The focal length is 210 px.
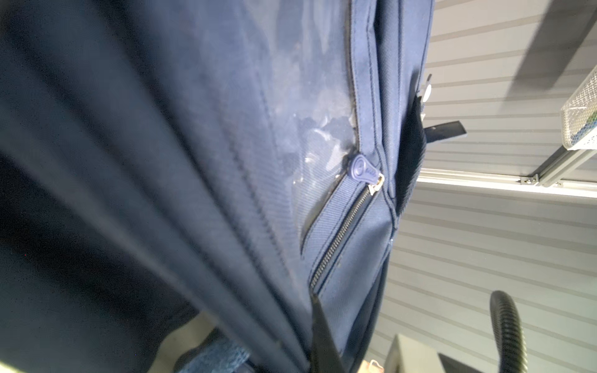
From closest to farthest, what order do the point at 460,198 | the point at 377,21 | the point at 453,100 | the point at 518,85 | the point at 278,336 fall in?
1. the point at 278,336
2. the point at 377,21
3. the point at 518,85
4. the point at 453,100
5. the point at 460,198

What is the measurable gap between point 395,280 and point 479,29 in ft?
2.292

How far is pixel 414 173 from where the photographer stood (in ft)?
0.525

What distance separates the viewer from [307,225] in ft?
0.345

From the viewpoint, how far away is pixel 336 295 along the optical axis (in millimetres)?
116

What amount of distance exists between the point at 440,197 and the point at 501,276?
0.278 meters

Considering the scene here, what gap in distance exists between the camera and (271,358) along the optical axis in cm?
6.3

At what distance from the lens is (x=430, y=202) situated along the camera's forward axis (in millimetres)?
792

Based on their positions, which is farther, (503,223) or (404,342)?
(503,223)

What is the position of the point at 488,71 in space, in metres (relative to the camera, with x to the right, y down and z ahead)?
(0.377, -0.213, 0.413)

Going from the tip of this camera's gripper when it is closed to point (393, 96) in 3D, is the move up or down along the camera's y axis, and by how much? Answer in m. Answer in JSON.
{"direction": "up", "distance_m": 0.101}

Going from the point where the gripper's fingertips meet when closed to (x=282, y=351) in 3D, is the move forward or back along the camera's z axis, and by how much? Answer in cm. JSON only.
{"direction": "back", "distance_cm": 2.4}

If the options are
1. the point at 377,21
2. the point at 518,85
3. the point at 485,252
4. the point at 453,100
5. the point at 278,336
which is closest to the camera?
the point at 278,336

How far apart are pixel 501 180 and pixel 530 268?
26.1 centimetres

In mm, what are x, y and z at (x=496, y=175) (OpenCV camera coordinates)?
(669, -35, 704)

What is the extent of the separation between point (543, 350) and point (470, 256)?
0.248 metres

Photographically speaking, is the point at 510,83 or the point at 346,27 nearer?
the point at 346,27

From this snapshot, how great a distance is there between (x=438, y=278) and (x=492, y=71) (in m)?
0.591

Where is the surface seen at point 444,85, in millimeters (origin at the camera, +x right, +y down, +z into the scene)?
(329, -213, 470)

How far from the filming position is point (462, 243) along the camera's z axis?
0.708 m

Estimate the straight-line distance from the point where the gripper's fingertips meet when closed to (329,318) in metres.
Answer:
0.028

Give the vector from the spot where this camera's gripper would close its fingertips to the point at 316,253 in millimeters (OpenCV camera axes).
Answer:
(10, -18, 15)

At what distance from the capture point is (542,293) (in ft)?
1.934

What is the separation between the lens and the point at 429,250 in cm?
74.4

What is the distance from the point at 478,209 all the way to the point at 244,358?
911 millimetres

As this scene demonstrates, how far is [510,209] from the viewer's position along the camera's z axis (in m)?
0.679

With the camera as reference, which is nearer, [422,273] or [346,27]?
[346,27]
